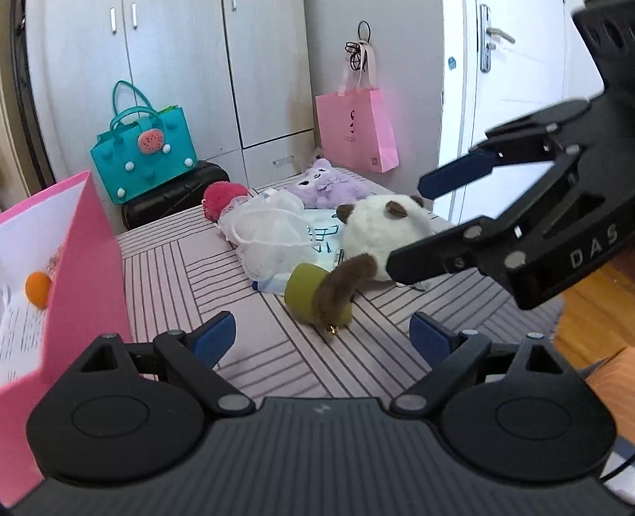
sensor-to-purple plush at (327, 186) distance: 34 cm
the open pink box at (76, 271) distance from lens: 14 cm
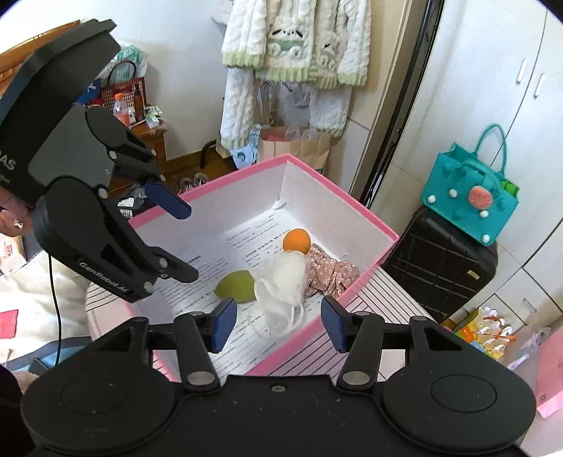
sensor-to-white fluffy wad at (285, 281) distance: 29 cm
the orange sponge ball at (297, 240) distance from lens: 37 cm
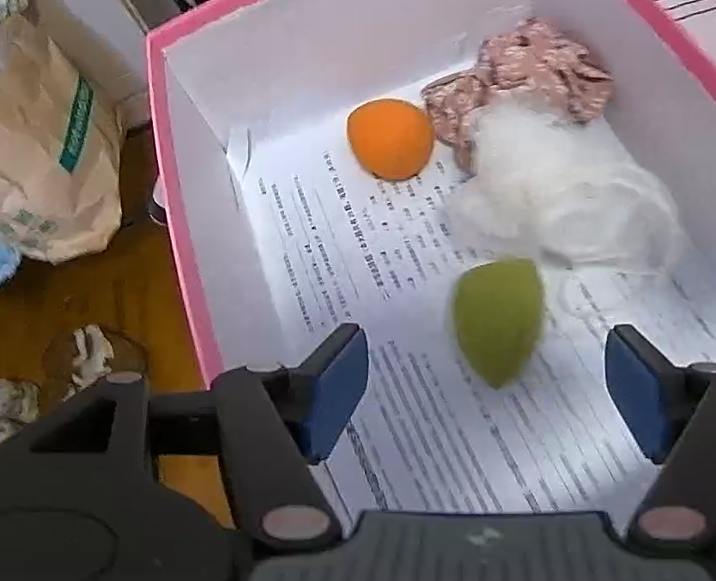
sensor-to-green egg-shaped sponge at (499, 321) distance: 26 cm
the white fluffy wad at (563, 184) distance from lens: 25 cm
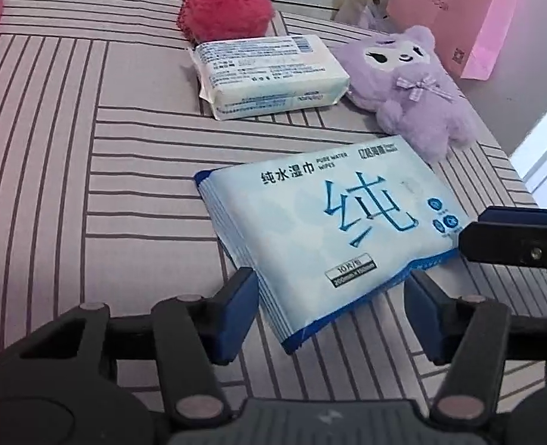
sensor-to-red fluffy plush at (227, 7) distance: 24 cm
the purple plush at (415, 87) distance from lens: 24 cm
